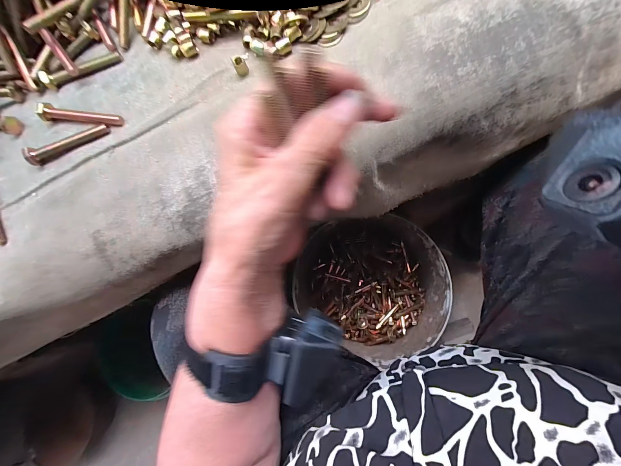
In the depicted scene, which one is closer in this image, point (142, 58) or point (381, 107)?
point (381, 107)

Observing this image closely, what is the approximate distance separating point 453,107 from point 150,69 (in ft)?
0.79

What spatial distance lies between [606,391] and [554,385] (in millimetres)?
25

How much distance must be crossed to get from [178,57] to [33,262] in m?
0.19

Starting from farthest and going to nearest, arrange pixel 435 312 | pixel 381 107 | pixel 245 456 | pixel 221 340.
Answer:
pixel 435 312 > pixel 245 456 > pixel 221 340 > pixel 381 107

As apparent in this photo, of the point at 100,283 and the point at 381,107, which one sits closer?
the point at 381,107

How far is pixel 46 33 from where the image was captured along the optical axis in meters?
0.23

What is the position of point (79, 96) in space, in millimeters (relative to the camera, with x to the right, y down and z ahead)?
(-193, -114, 238)

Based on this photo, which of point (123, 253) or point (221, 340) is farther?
point (123, 253)

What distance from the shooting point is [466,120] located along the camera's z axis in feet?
0.70

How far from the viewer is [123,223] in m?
0.22

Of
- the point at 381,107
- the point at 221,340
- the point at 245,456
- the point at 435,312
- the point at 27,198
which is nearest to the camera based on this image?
the point at 381,107

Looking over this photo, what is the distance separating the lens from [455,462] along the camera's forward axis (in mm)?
174

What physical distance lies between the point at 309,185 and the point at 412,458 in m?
0.19

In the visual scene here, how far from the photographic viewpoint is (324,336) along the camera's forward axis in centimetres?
18.0

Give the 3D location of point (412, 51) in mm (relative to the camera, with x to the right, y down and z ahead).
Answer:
(73, -131, 205)

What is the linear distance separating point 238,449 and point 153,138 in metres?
0.24

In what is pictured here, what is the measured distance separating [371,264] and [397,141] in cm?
36.0

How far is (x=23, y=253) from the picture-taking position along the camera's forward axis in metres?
0.22

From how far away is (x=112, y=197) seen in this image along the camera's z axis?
21.6 centimetres

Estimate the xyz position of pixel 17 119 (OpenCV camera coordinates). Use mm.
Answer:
(-244, -94, 237)

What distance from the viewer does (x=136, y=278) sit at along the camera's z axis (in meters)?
0.23

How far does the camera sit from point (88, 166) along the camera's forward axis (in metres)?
0.22
